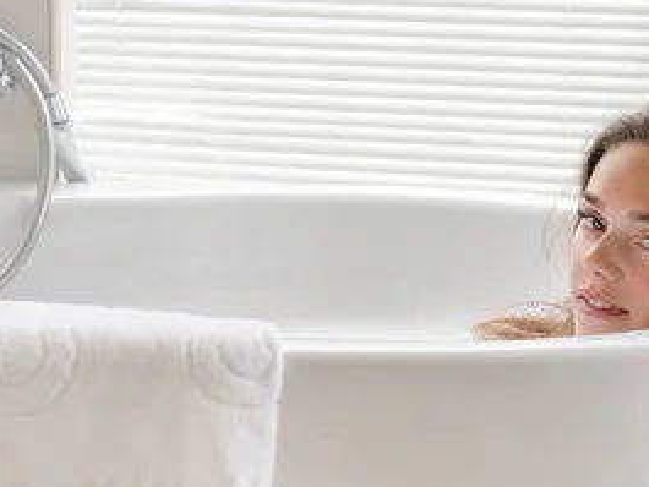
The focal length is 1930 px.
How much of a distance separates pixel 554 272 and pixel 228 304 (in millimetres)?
477

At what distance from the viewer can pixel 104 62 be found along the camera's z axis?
11.4ft

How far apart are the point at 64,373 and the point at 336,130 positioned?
173 centimetres

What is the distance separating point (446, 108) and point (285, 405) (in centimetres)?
160

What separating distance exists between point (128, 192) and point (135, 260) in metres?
0.10

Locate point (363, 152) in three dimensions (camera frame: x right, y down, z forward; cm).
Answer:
(7, -16, 339)

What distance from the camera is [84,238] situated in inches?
110

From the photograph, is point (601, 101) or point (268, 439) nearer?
point (268, 439)

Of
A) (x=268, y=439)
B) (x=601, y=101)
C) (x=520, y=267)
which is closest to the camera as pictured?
(x=268, y=439)

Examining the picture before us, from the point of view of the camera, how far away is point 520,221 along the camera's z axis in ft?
8.96

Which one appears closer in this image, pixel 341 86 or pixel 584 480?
pixel 584 480

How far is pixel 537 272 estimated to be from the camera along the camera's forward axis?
8.92ft

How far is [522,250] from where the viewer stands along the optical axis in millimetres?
2731

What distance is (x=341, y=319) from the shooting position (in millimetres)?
2805

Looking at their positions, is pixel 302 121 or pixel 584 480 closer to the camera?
pixel 584 480

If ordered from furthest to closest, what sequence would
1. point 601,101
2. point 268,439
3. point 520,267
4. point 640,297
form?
point 601,101 → point 520,267 → point 640,297 → point 268,439

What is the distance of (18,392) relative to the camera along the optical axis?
5.59 feet

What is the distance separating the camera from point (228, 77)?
11.3 ft

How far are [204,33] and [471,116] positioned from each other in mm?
508

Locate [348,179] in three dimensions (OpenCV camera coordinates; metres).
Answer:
(0.04, -0.11, 3.40)

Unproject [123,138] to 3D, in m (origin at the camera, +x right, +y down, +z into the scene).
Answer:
(-0.37, -0.19, 3.50)

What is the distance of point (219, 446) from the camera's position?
1.73m

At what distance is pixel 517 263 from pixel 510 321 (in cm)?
37
